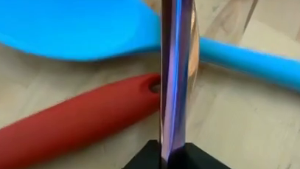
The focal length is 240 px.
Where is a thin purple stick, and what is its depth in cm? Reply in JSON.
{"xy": [175, 64], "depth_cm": 10.6}
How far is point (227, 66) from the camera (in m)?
0.14
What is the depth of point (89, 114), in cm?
11.0
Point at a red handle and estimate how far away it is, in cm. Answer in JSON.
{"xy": [36, 141], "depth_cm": 10.5}
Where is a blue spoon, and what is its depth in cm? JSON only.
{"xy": [58, 15], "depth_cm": 12.2}
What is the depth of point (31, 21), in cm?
11.7
